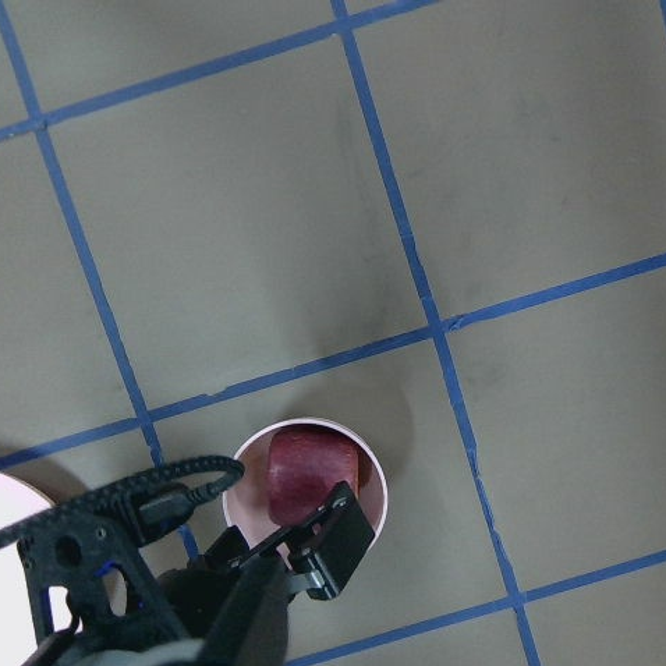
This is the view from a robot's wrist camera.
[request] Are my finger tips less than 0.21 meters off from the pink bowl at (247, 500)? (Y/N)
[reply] N
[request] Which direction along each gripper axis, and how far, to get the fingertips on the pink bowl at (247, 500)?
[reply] 0.154 meters left / 0.102 meters down / 0.322 meters forward
